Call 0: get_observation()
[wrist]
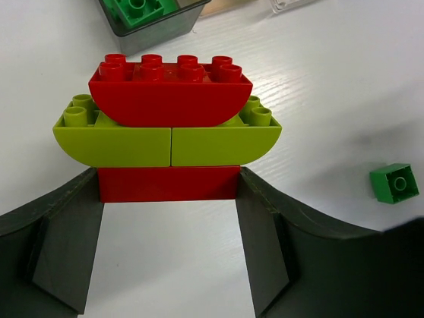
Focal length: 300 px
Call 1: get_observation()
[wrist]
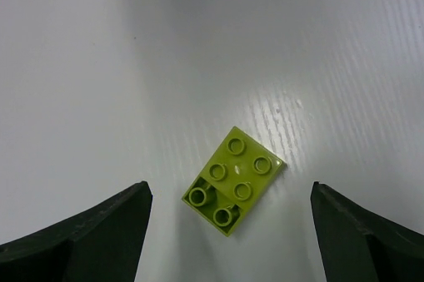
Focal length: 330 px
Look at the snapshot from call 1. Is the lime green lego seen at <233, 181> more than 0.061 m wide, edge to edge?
nope

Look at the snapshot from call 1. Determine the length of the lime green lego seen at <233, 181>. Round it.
Around 0.05 m long.

